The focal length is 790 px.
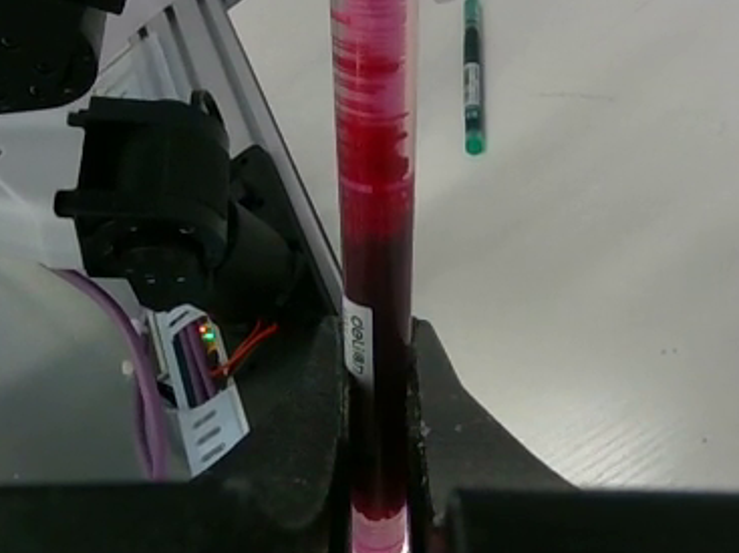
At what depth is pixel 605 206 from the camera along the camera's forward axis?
15.42 inches

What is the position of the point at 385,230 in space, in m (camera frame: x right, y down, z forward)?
(0.002, -0.006, 0.098)

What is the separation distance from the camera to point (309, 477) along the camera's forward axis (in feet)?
0.26

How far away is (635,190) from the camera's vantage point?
38.7 centimetres

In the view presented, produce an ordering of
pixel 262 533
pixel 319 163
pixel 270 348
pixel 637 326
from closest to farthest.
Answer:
1. pixel 262 533
2. pixel 637 326
3. pixel 270 348
4. pixel 319 163

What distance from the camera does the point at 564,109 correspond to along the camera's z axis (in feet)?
1.39

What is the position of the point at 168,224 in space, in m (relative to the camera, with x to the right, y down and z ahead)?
(-0.090, -0.024, 0.356)

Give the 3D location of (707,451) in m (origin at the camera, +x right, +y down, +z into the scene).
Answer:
(0.142, 0.073, 0.328)

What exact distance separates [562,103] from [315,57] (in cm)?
19.4

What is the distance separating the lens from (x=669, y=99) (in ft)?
1.30

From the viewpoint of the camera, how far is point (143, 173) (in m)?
0.36

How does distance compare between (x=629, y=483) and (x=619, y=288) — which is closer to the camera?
(x=629, y=483)

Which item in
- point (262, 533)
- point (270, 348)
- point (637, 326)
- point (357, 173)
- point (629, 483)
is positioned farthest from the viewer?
point (270, 348)

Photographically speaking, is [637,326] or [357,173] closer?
[357,173]

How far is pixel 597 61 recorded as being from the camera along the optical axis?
1.397ft

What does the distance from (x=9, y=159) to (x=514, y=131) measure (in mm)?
257

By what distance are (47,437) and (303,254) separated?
221 millimetres

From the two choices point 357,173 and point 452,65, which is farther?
point 452,65

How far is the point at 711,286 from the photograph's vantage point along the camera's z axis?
0.35 m

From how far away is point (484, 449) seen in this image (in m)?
0.09

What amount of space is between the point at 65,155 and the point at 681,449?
298 mm

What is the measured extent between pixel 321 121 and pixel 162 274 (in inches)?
7.21

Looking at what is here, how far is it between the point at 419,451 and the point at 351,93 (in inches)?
1.60
